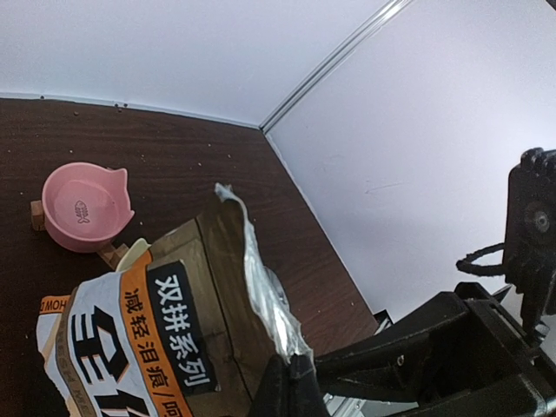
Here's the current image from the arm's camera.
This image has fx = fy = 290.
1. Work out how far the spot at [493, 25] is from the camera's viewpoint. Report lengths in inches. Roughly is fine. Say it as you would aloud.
twenty-one inches
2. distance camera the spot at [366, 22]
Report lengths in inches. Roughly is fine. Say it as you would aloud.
twenty-eight inches
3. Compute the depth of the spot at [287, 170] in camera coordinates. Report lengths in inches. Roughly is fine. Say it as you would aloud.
thirty-six inches
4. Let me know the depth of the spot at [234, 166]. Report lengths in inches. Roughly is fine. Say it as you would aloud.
twenty-eight inches
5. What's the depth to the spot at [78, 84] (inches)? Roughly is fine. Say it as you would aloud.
seventeen inches
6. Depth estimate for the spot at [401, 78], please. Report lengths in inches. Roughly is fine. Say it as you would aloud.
twenty-eight inches
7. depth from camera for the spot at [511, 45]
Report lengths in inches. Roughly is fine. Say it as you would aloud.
twenty inches
